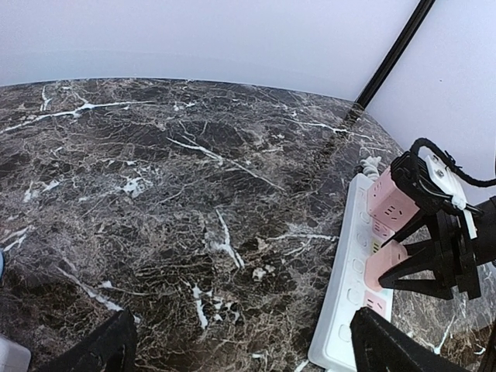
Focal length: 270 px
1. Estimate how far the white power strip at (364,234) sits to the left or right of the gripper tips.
Right by 150 mm
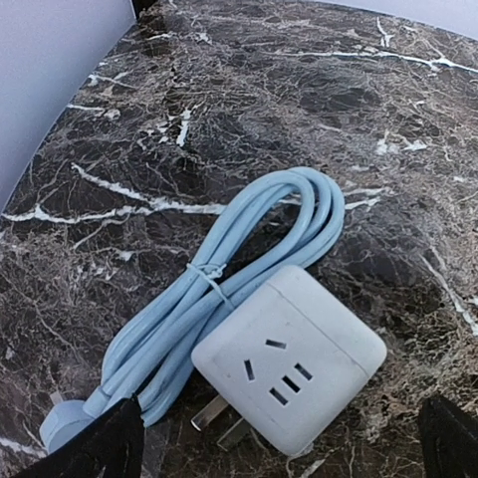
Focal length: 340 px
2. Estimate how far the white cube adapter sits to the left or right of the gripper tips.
Right by 2 mm
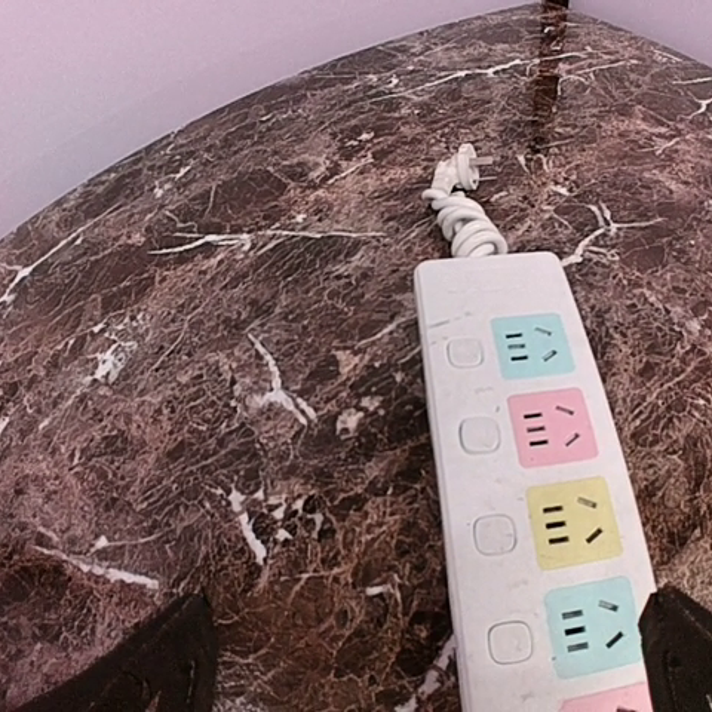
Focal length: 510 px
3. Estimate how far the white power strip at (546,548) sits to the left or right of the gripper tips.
Right by 43 mm
